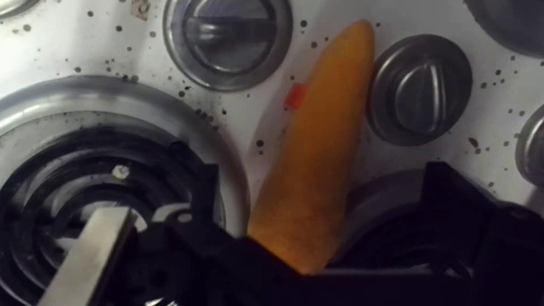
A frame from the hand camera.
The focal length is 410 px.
Depth reading at the surface at column 190, row 154?
(A) 105.7 cm (B) 31.6 cm (C) 57.8 cm (D) 17.3 cm
-> D
Please report the distance between the lens and the surface at column 334, row 81.
(A) 10.0 cm (B) 16.8 cm
-> B
Tell me the distance between the surface at column 84, row 60 and the surface at column 394, row 273.
(A) 13.8 cm (B) 8.9 cm (C) 5.8 cm
-> A
Could you estimate how far the surface at column 392, row 183 is from the camera?
(A) 21.4 cm (B) 14.4 cm (C) 9.7 cm
-> A
